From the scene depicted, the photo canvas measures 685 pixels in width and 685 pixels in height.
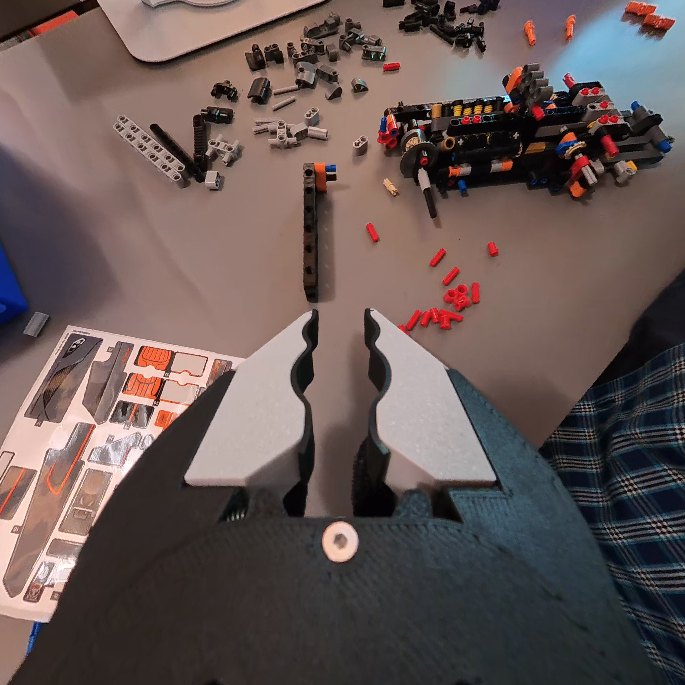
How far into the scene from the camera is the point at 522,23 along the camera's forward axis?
0.296 meters

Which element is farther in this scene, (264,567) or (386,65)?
(386,65)

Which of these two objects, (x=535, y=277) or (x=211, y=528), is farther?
(x=535, y=277)

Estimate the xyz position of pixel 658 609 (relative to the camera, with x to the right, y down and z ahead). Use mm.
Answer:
(163, 138, 148)

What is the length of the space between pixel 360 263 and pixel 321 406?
10.8 cm

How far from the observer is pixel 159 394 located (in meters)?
0.185

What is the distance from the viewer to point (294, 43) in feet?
0.944

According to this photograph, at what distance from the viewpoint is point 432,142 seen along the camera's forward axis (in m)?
0.222

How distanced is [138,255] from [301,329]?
0.180 metres

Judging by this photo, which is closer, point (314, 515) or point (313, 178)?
point (314, 515)

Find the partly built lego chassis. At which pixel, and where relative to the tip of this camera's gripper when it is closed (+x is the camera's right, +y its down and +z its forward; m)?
[519, 137], offset (0.125, -0.130, 0.053)

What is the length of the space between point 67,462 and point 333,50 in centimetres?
39.4

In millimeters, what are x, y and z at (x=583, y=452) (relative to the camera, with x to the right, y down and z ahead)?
(152, 69, 181)

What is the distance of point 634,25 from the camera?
0.967ft

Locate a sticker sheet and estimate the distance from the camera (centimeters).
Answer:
(92, 407), 18.1 centimeters

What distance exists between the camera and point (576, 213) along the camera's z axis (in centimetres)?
22.7

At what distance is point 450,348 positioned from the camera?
19.4cm

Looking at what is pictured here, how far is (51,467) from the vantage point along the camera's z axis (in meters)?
0.170

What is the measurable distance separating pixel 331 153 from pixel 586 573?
0.286 m
